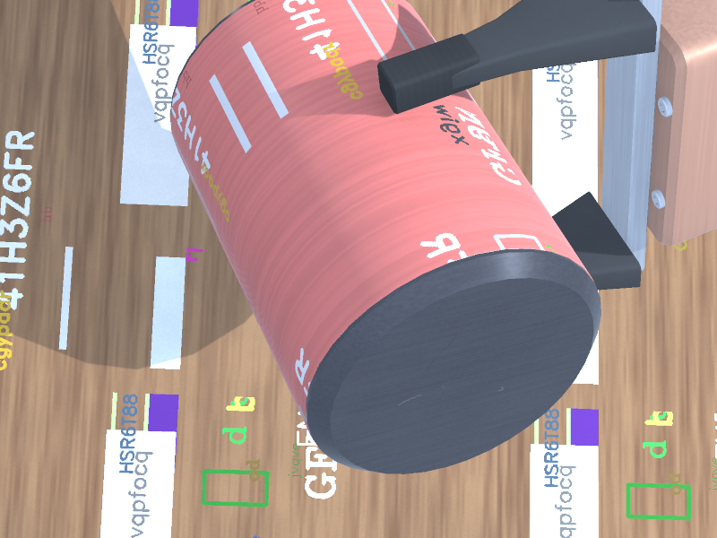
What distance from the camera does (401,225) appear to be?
35.3cm

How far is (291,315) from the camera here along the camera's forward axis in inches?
14.30

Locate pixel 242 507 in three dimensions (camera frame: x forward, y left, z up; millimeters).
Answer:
(738, 53, -109)

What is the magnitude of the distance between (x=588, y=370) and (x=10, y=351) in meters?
0.269

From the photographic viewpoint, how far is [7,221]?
0.758 meters

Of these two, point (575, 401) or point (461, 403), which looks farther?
point (575, 401)

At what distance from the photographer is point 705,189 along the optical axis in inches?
16.48

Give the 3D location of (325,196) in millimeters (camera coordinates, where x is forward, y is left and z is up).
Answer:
(364, 7, 16)

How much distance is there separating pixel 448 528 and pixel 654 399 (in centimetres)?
11.5

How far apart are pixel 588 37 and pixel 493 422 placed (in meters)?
0.094

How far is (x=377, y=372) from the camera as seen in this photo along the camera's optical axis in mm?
354

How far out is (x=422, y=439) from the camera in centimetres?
38.1

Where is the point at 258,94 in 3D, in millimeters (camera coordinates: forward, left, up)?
(389, 24, 42)

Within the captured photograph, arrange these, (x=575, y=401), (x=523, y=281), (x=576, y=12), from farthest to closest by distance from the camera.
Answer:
1. (x=575, y=401)
2. (x=576, y=12)
3. (x=523, y=281)

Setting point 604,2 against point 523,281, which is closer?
point 523,281

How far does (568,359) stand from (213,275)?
0.397 metres

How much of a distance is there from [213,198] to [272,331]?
0.044 metres

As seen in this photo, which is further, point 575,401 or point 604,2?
point 575,401

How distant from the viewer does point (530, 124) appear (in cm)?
78.2

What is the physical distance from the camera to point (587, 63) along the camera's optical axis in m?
0.790

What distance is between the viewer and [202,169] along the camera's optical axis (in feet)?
1.327

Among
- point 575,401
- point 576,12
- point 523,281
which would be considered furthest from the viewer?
point 575,401

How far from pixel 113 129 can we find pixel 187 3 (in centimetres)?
7.3
